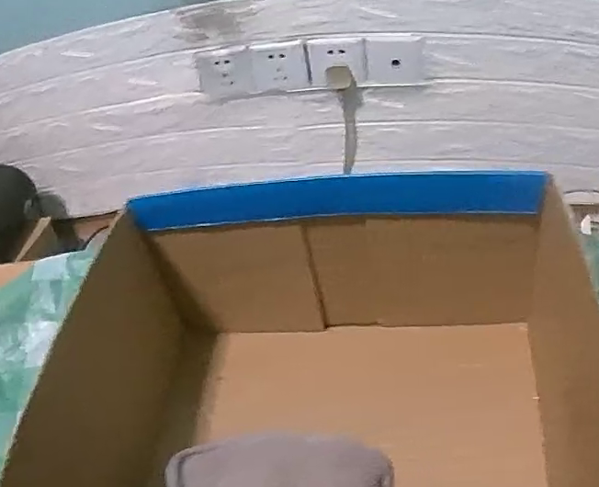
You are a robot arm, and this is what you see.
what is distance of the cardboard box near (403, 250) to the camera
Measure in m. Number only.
0.303

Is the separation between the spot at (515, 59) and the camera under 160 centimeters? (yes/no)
Yes.

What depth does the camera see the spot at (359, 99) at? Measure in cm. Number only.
86.8

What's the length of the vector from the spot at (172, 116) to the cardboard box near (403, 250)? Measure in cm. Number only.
72.0

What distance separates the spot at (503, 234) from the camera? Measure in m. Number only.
0.284

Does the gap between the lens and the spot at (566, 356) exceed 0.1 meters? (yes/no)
Yes.

